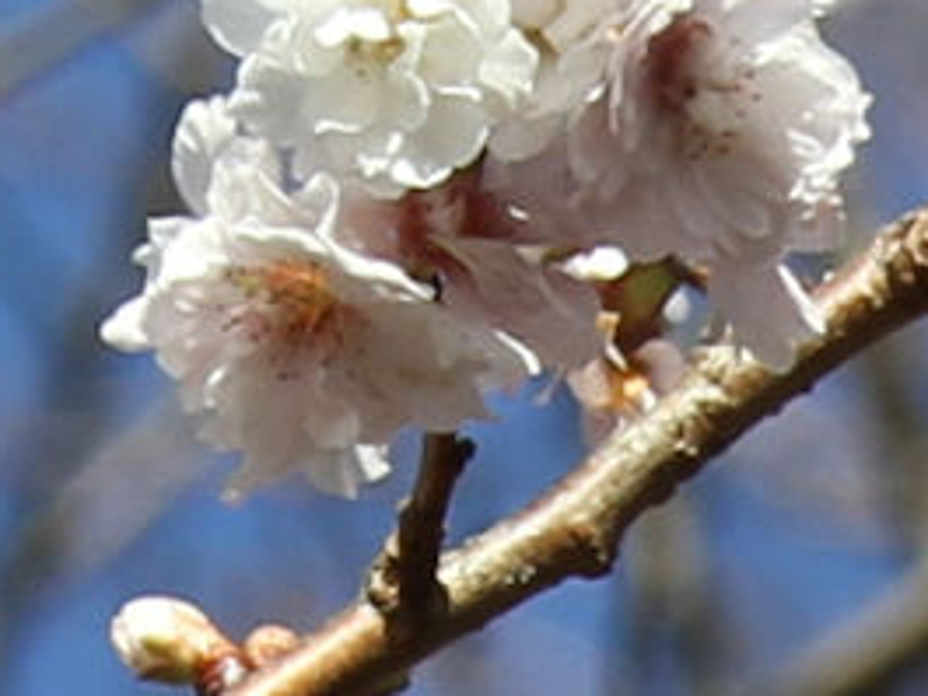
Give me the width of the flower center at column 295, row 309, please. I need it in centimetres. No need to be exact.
1 cm
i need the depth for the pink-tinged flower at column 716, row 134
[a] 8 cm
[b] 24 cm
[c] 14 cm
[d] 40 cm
d
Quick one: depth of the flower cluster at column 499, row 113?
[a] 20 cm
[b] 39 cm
b
